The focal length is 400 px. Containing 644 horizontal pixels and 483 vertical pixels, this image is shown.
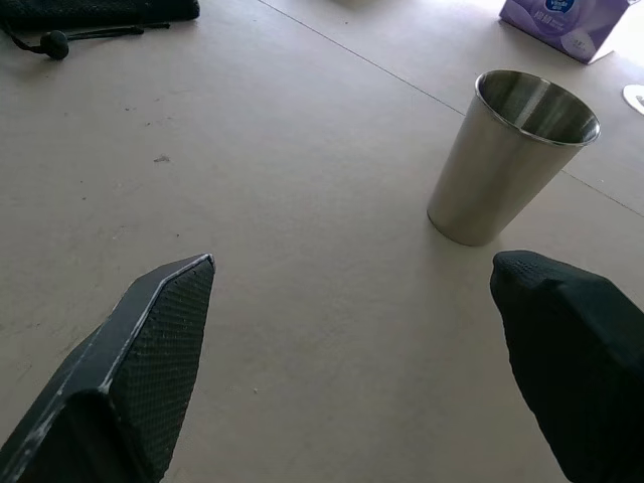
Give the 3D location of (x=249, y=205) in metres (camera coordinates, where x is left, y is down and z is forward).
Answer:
(0.036, -0.019, 0.211)

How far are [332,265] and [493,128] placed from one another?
103 millimetres

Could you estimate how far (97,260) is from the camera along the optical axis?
17.3 cm

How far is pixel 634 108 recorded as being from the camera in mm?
421

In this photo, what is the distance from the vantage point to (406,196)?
249 mm

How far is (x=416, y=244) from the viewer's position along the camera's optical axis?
22.5 cm

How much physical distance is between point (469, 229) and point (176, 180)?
0.542 feet

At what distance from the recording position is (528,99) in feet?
0.711

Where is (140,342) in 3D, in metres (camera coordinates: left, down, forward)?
(0.028, 0.016, 0.062)

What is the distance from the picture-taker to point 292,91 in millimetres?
296

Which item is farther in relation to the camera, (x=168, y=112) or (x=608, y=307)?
(x=168, y=112)

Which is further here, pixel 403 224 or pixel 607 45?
pixel 607 45

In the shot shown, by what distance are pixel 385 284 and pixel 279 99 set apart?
16.3 cm

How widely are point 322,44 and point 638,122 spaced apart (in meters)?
0.334

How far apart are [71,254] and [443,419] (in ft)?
0.559

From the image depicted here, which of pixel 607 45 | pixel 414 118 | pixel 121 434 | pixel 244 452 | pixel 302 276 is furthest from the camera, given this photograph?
pixel 607 45

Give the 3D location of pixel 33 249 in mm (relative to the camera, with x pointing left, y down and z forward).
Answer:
(123, 3, 171)

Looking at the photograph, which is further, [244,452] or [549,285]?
[244,452]

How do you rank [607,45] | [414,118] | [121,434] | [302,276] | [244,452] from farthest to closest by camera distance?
[607,45]
[414,118]
[302,276]
[244,452]
[121,434]

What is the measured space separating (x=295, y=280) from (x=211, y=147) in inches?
4.04

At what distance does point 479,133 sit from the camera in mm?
198

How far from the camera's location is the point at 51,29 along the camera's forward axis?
0.922 feet

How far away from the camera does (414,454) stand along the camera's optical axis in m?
0.145
